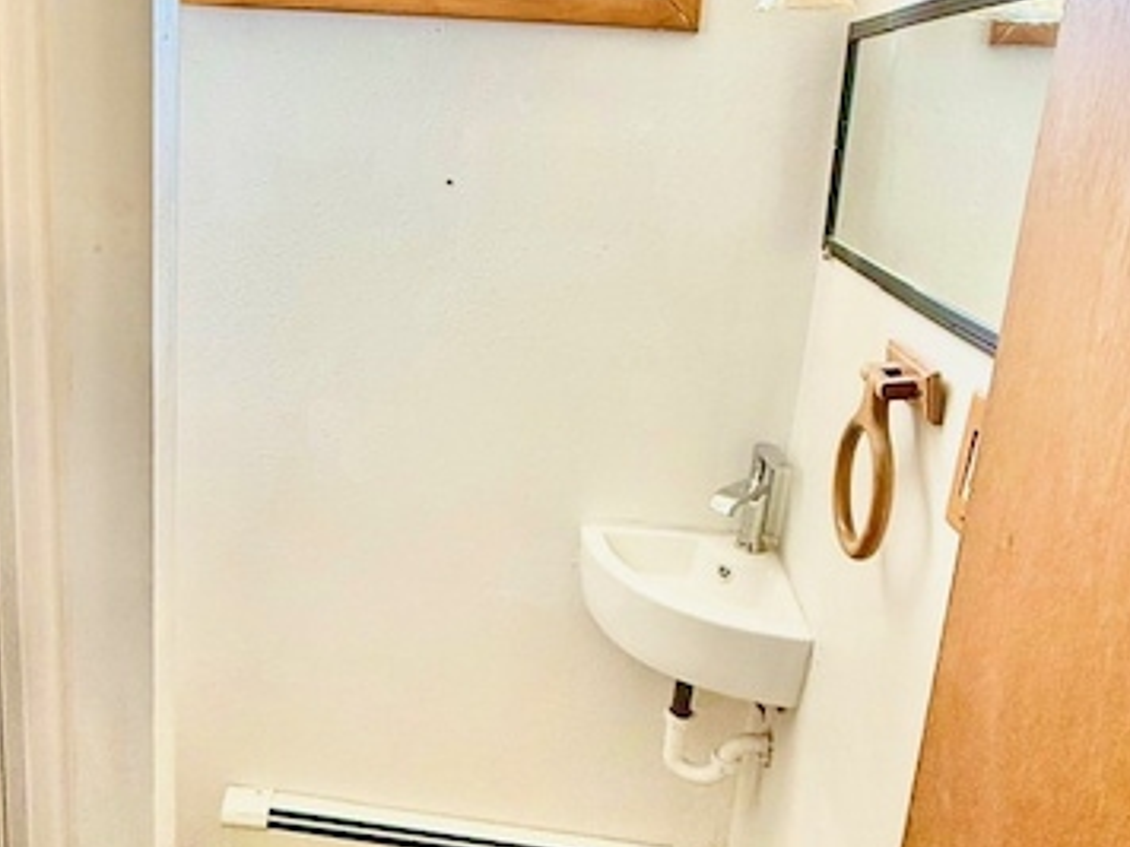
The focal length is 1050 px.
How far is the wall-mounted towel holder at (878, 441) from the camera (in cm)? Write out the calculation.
Endpoints: (937, 372), (846, 559)
True size ~ 25.8 cm
Size in the image = sqrt((937 - 846)**2 + (559 - 372)**2) = 208 px
Distance from the camera = focal length * true size / size in the image = 1050 * 25.8 / 208 = 130.2 cm
